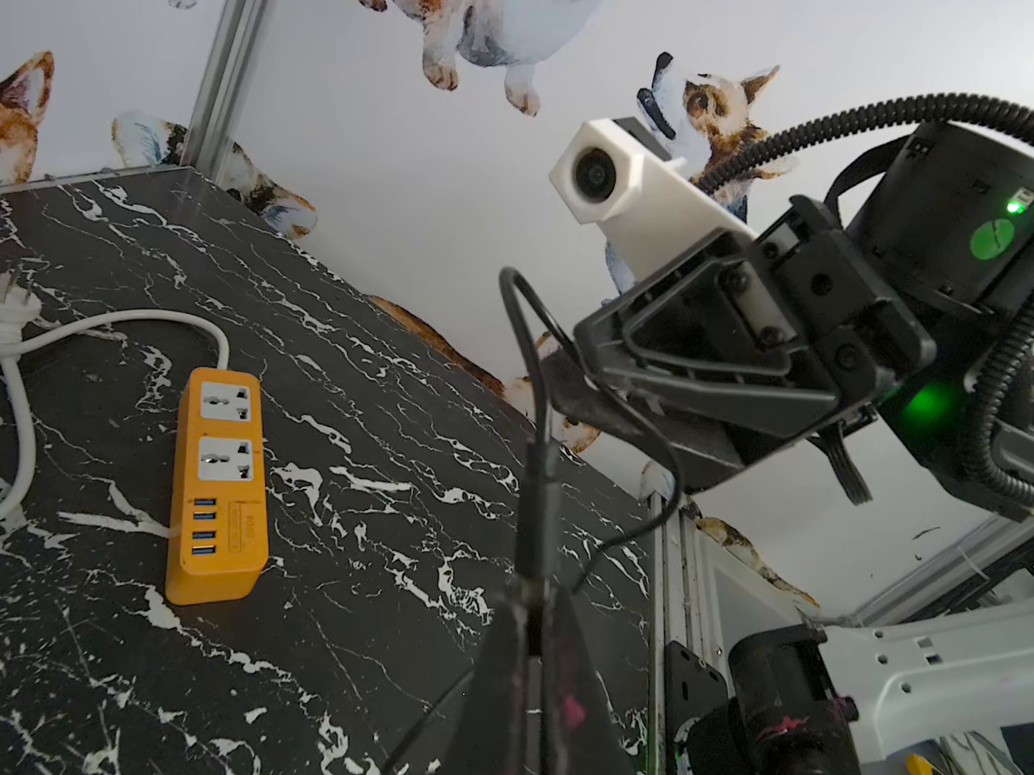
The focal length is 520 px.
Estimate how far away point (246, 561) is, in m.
0.324
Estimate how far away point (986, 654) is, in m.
0.335
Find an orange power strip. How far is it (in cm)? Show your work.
Location: (219, 487)
Edges: (215, 601), (231, 371)
Apparent span = √((231 - 215)² + (601 - 371)²) = 231 px
Actual span ≈ 15.9 cm
Depth = focal length · actual span / apparent span = 520 · 15.9 / 231 = 35.8 cm
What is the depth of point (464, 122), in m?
0.606
